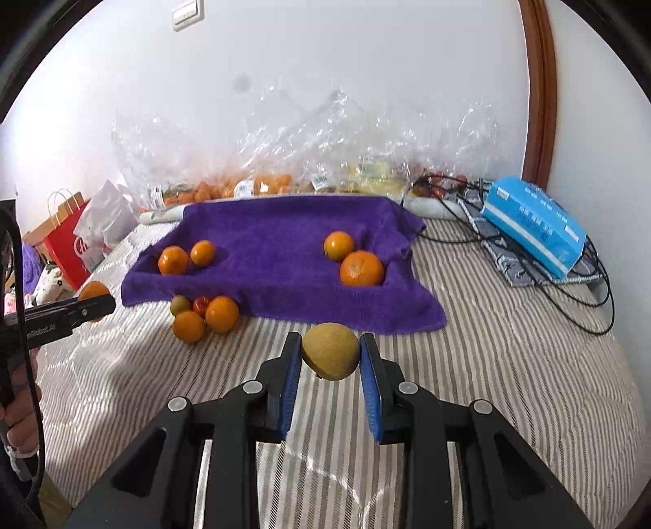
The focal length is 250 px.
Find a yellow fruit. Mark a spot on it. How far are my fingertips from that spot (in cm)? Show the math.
Where the fingertips would meet: at (331, 345), depth ~ 12.9 cm
Yellow fruit: at (330, 352), depth ~ 10.7 cm
Forward = object depth - fingertip depth = 10.7 - 12.9 = -2.2 cm
Right of the fingertips ~ -0.1 cm
Down from the fingertips ~ -0.3 cm
Straight-line distance = sqrt(forward**2 + right**2 + down**2) = sqrt((-2.2)**2 + (-0.1)**2 + (-0.3)**2) = 2.2 cm
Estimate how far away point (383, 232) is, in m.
0.284
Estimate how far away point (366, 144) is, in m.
0.394
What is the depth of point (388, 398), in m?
0.072
